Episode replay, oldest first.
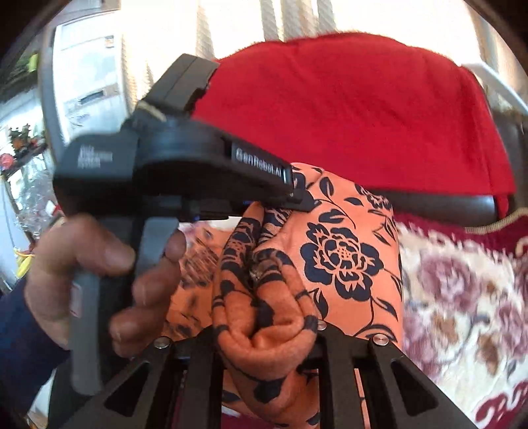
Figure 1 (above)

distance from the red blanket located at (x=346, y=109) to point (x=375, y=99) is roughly 9.0 cm
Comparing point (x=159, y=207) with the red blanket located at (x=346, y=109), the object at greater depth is the red blanket located at (x=346, y=109).
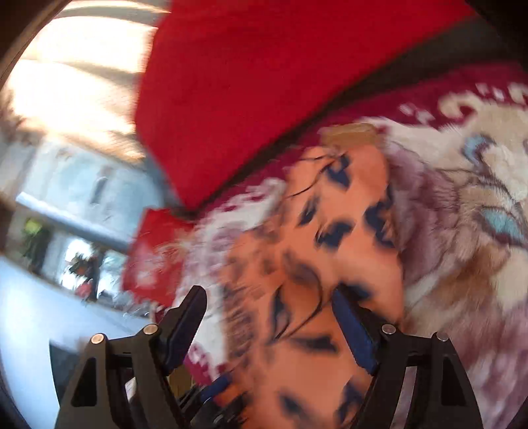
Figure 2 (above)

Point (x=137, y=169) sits 112.0 cm from the camera.
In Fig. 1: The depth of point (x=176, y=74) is 6.3 cm.
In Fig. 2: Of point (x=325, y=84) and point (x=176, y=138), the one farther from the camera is point (x=176, y=138).
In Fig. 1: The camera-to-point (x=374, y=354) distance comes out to 6.2 cm.
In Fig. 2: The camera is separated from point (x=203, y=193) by 64.0 cm.
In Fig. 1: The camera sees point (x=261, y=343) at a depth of 6.6 cm.
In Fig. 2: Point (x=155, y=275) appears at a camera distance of 57.0 cm.
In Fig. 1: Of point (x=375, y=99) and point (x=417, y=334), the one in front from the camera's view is point (x=417, y=334).
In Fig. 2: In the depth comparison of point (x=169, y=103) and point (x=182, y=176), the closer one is point (x=169, y=103).
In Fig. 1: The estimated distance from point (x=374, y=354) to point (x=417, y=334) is 17.2 cm.
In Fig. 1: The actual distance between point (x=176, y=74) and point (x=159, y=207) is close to 6.2 cm.
